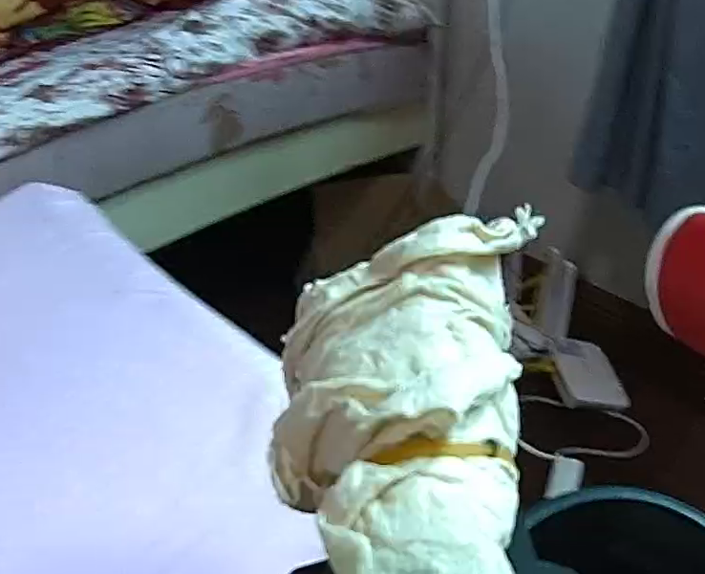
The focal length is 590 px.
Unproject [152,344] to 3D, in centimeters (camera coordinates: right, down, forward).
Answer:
(-11.0, 2.9, 30.7)

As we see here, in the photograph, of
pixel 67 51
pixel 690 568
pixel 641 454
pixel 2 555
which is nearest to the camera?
pixel 2 555

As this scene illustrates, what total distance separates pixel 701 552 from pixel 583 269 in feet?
2.212

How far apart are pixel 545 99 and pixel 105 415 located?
2.905ft

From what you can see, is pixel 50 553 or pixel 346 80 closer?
pixel 50 553

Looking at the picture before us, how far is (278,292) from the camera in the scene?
1.132 metres

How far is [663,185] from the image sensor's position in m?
0.649

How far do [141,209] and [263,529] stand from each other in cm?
62.9

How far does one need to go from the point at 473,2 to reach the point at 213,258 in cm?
71.9

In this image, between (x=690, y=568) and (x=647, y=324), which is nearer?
(x=690, y=568)

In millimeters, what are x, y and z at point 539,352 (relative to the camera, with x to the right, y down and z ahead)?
(295, 101, 894)

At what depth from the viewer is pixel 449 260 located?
0.129 meters

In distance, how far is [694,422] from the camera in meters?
0.798

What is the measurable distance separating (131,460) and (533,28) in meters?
0.919

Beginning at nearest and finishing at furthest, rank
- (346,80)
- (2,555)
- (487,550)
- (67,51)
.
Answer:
1. (487,550)
2. (2,555)
3. (346,80)
4. (67,51)

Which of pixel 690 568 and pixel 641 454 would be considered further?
pixel 641 454

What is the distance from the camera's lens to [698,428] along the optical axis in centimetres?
78.6

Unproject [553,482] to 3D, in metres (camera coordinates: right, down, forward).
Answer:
(0.238, 0.231, 0.641)

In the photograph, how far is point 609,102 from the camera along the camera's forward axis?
670mm

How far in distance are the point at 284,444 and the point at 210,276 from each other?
1115mm

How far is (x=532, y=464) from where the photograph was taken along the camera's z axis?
2.455 feet

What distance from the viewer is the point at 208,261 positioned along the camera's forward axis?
1.216 metres

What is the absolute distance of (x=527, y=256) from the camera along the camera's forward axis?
3.510 ft
